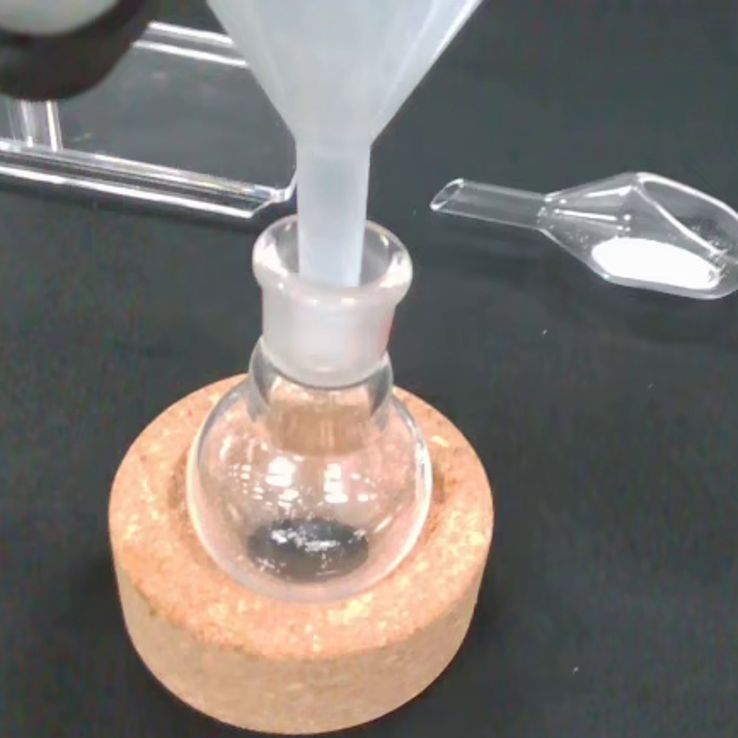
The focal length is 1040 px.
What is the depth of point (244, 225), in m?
0.33
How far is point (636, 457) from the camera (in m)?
0.28
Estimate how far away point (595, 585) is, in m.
0.25
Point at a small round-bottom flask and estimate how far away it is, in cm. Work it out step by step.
Pixel: (309, 472)
Edge pixels: (213, 409), (406, 409)
Size in pixels = 406 - 213 = 193 px
Real size ≈ 3.7 cm
Distance = focal length * real size / size in pixels = 1040 * 3.7 / 193 = 19.9 cm
